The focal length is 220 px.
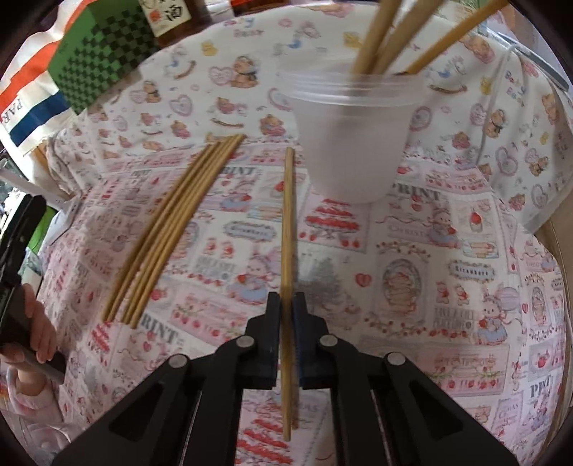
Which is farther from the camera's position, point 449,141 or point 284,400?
point 449,141

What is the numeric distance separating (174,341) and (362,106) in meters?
0.185

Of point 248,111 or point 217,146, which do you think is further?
point 217,146

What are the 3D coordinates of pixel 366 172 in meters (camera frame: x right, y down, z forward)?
(0.055, -0.046, 0.135)

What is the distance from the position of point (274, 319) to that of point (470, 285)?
0.136 metres

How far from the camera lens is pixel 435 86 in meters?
0.122

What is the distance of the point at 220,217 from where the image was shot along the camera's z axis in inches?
7.18

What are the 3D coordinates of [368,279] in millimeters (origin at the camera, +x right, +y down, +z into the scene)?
(53, 24, 132)

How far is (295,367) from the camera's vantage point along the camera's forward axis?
0.366ft

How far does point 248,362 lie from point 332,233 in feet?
0.355

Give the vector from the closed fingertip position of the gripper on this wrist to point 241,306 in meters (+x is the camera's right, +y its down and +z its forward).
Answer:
(-0.030, 0.006, 0.009)

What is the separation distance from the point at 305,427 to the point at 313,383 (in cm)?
6.2

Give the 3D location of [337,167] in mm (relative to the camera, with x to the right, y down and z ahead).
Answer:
(35, -50, 138)

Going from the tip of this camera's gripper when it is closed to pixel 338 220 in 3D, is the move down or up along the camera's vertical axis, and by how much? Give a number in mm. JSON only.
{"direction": "up", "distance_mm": 52}

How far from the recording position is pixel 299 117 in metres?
0.116

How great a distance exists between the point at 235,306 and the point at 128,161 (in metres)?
0.360

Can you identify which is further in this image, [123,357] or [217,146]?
[217,146]

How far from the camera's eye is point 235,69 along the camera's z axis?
162 mm

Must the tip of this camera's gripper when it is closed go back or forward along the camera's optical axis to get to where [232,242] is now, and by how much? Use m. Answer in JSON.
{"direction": "forward", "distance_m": 0.037}

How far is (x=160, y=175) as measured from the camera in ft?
0.808

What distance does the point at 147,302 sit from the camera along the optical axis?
15.2 cm

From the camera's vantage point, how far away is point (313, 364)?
0.070 metres

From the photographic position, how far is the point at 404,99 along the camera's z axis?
8.0 centimetres

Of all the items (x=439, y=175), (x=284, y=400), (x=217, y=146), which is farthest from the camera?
(x=217, y=146)

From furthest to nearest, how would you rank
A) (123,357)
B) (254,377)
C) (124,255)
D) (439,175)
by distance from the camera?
(124,255) > (439,175) > (123,357) > (254,377)

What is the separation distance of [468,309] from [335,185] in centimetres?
13.3

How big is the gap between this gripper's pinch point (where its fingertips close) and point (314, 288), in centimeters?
2.0
